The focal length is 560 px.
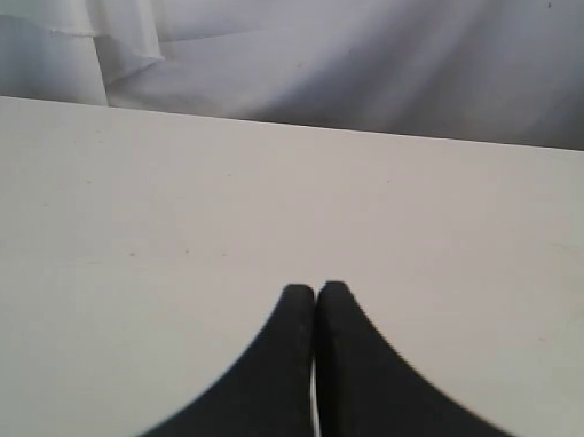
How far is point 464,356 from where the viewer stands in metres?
0.379

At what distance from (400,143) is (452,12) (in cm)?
25.2

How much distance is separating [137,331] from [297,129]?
1.194 ft

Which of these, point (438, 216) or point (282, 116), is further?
point (282, 116)

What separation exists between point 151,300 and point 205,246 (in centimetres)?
7.3

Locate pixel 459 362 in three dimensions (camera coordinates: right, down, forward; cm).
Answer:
(11.1, 9.5, 37.5)

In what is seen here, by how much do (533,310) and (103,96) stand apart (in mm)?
660

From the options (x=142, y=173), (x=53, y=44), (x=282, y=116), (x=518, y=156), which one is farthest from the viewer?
(x=282, y=116)

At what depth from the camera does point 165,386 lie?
0.349 metres

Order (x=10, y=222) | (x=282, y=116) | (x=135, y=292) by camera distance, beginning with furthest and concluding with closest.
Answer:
1. (x=282, y=116)
2. (x=10, y=222)
3. (x=135, y=292)

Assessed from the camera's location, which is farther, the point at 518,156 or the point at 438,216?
the point at 518,156

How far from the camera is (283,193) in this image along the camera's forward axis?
54.6cm

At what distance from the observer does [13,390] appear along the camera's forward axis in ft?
1.124

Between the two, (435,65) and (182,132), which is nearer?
(182,132)

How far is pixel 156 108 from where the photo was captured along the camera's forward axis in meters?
0.883

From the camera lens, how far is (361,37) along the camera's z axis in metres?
0.791

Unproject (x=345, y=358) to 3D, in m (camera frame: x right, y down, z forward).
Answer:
(0.008, 0.021, 0.085)

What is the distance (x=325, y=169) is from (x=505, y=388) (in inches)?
11.83

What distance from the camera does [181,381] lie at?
1.156 feet

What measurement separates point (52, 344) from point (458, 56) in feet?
2.211

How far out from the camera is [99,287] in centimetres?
42.1

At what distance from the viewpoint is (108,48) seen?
0.816 metres

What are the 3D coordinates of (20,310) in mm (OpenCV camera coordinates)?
(-185, 62, 398)
